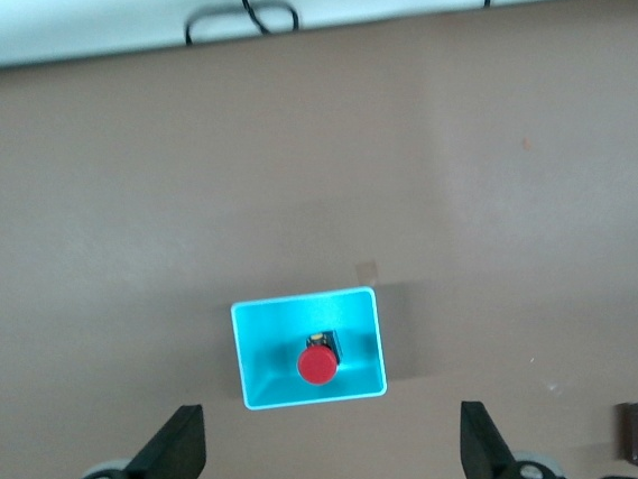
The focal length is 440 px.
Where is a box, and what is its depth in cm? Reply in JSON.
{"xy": [261, 356], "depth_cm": 48.8}
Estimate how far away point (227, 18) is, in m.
0.462
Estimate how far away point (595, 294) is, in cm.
48.8
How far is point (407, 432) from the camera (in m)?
0.502
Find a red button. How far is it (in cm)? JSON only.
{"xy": [317, 365], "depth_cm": 42.3}
